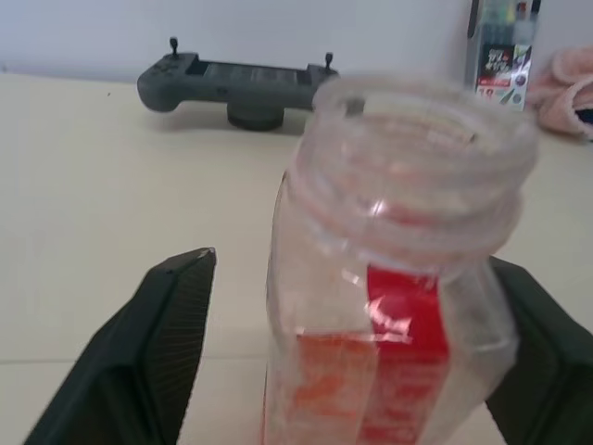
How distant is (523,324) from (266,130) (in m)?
0.359

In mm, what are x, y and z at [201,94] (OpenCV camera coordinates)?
(-90, -123, 345)

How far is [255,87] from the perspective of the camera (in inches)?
13.78

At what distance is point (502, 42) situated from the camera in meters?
0.429

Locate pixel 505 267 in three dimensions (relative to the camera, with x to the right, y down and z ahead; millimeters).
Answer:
(45, 9, 78)

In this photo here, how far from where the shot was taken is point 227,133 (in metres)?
0.384

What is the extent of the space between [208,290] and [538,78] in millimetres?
587

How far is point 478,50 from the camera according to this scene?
0.430 m

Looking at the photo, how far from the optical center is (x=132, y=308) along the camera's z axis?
0.067 m

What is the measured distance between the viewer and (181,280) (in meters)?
0.076

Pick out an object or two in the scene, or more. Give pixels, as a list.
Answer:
- bottle (389, 278)

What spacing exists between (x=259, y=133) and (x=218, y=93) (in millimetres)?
63

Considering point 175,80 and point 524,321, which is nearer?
point 524,321

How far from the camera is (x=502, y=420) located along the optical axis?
7.2 centimetres

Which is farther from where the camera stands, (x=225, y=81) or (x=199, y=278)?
(x=225, y=81)

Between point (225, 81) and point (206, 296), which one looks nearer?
point (206, 296)

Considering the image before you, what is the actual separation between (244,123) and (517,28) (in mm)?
345

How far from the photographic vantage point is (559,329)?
0.064 meters
